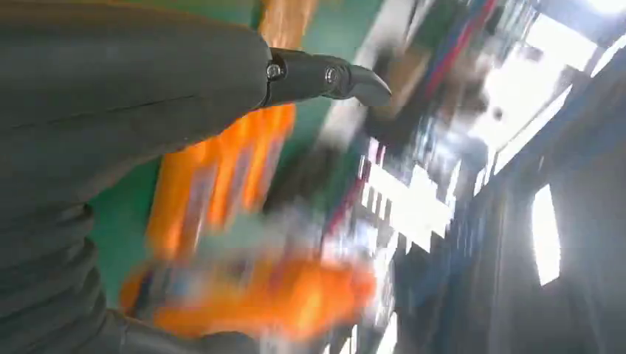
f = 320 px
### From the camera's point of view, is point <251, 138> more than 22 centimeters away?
yes

